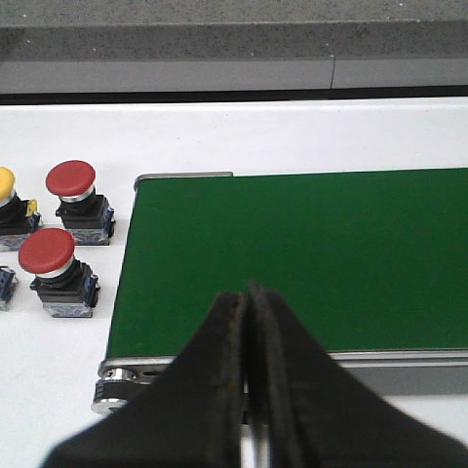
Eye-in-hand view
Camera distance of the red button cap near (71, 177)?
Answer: Approx. 37.7 centimetres
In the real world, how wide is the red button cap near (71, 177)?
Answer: Approx. 3.8 centimetres
